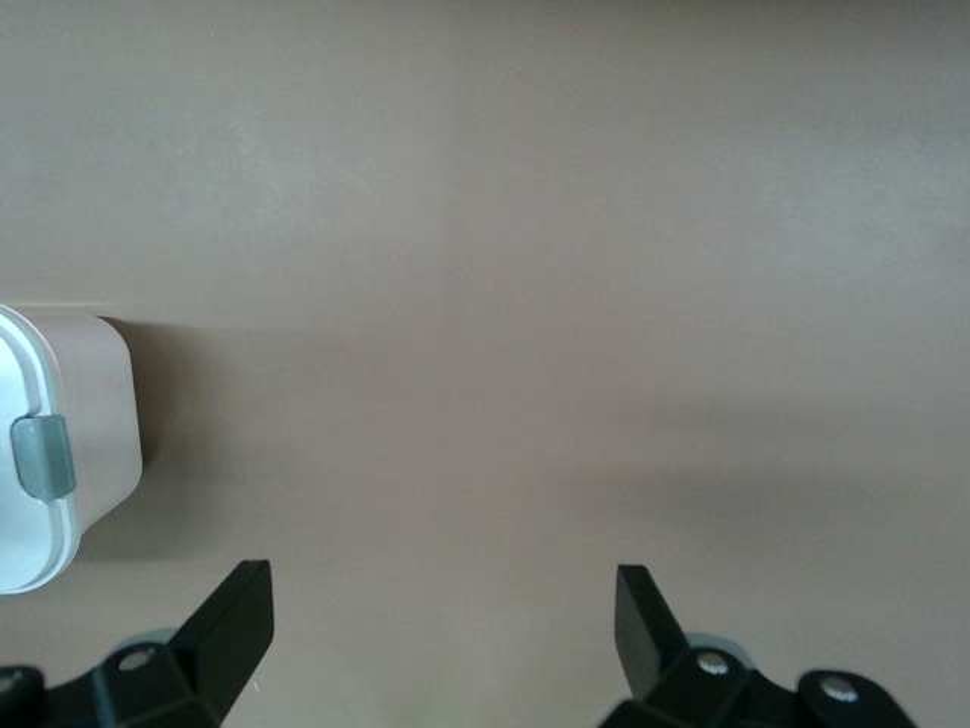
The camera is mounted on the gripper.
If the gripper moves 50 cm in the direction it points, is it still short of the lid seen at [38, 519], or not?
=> No
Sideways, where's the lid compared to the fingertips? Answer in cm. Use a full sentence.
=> For the fingers to line up with the lid, the hand should shift 33.3 cm to the left.
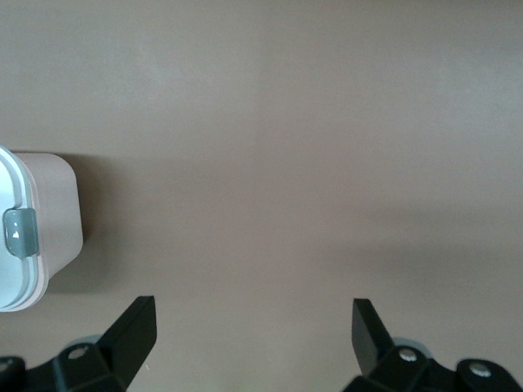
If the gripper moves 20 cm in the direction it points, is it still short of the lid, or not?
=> Yes
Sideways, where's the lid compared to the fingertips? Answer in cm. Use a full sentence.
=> For the fingers to line up with the lid, the hand should shift 32.7 cm to the left.
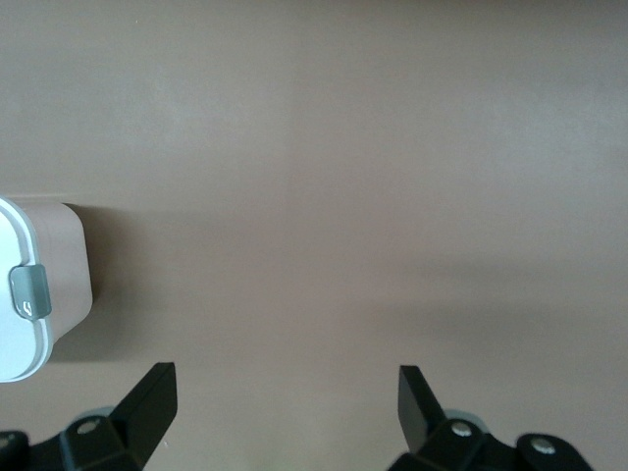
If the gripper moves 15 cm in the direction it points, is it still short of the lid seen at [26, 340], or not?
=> Yes
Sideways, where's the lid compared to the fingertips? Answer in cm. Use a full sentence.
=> For the fingers to line up with the lid, the hand should shift 33.3 cm to the left.
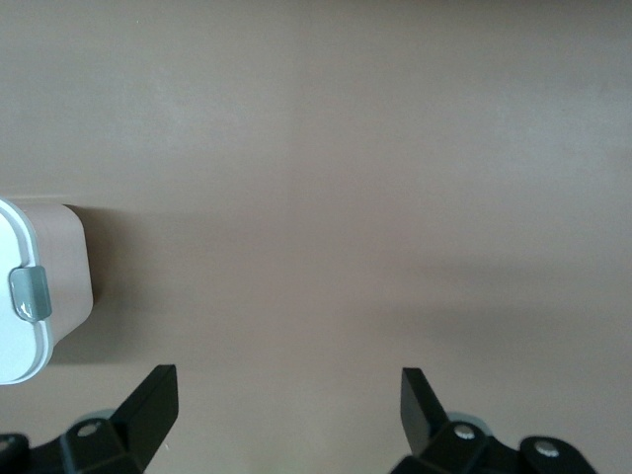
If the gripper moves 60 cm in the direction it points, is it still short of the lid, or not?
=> No
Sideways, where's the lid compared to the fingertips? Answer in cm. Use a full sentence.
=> For the fingers to line up with the lid, the hand should shift 32.4 cm to the left.
